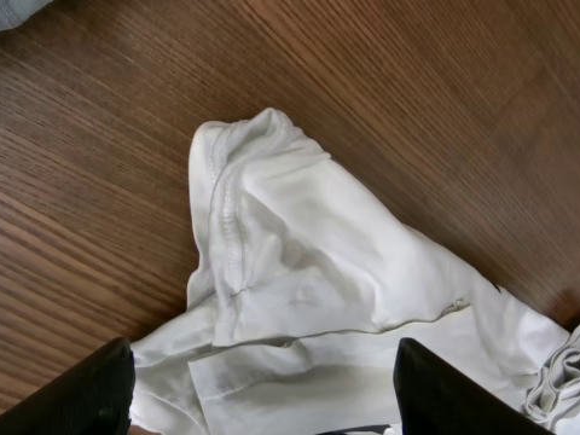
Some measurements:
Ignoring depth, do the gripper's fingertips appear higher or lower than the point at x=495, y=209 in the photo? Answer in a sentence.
The gripper's fingertips are lower in the photo.

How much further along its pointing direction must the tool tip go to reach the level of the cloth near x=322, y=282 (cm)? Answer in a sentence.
The remaining forward travel before the fingers are even with the cloth near x=322, y=282 is 10.2 centimeters.

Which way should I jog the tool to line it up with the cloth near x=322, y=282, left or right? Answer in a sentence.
The lateral correction needed for the cloth near x=322, y=282 is to the right.

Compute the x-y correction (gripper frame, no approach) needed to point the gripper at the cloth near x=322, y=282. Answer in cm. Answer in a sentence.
In the gripper frame, pointing the fingers straight at the cloth near x=322, y=282 calls for a shift of 2.9 centimeters to the right and 5.0 centimeters down.

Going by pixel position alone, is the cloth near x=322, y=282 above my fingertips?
Yes.

